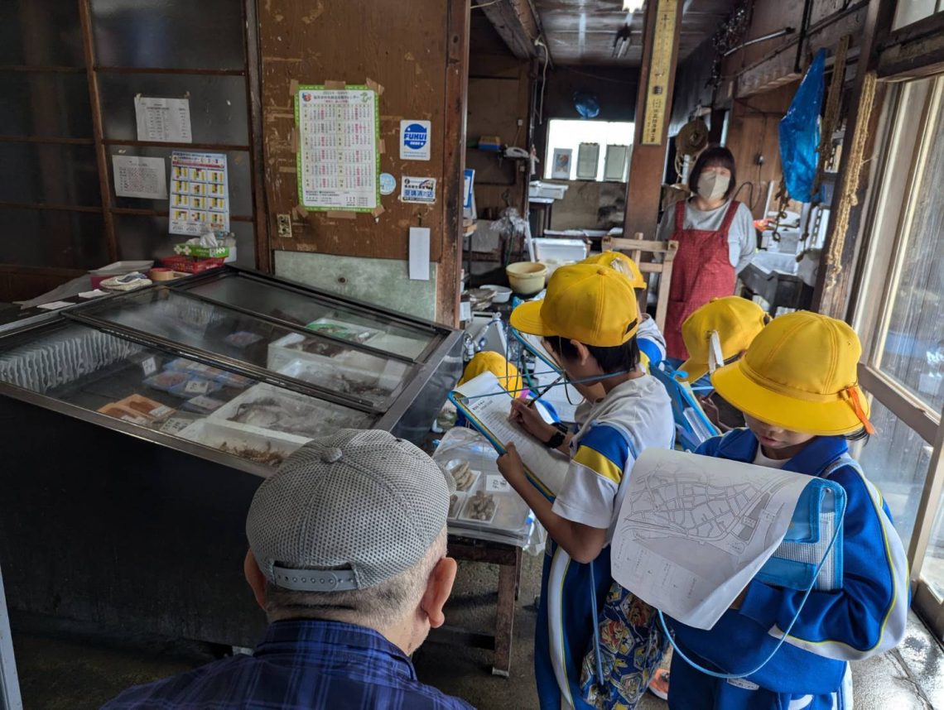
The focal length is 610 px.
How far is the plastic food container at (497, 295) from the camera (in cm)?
610.9
